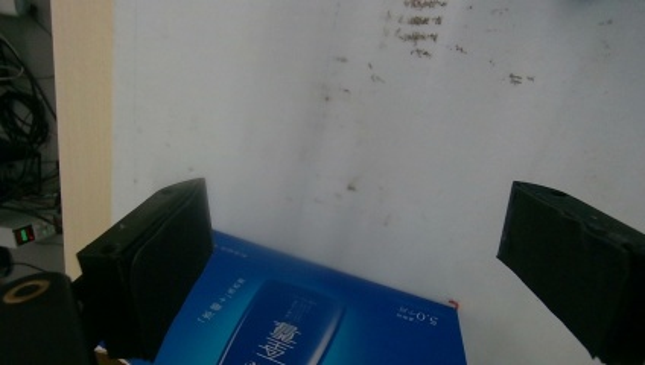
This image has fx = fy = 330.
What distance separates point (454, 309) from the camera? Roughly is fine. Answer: That's 281 mm.
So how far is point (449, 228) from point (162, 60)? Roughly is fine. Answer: Straight line: 290 mm.
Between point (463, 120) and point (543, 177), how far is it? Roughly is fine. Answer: About 72 mm apart.
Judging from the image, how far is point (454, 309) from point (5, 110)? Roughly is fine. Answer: They're about 1800 mm apart.
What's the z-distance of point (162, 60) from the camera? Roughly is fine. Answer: Its depth is about 295 mm.
